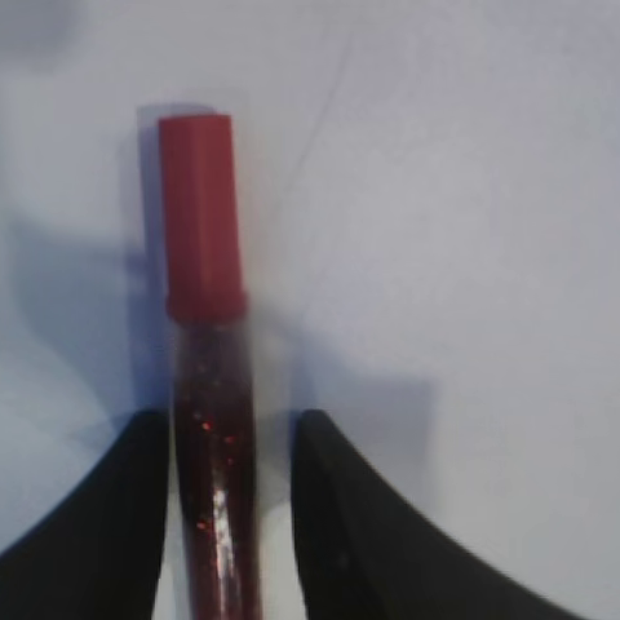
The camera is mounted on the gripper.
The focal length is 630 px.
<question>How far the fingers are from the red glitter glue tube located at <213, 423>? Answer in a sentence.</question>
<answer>Right now, the red glitter glue tube located at <213, 423> is 16 mm from the gripper tips.</answer>
